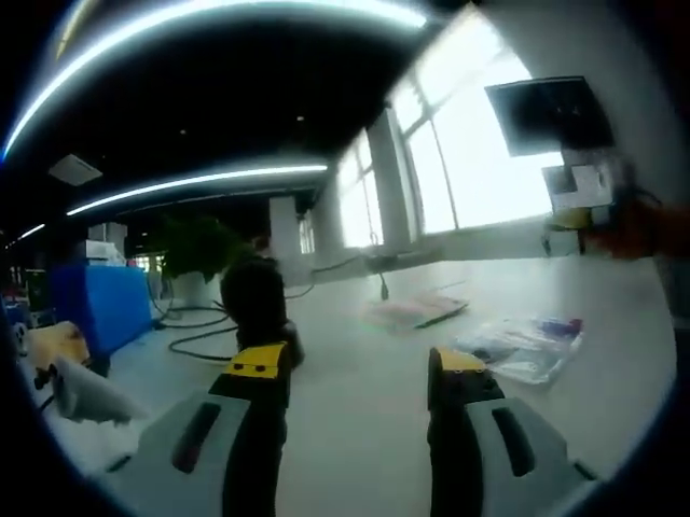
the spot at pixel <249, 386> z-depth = 74 millimeters
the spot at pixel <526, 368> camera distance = 160 millimeters
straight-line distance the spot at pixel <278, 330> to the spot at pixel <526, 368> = 277 millimeters
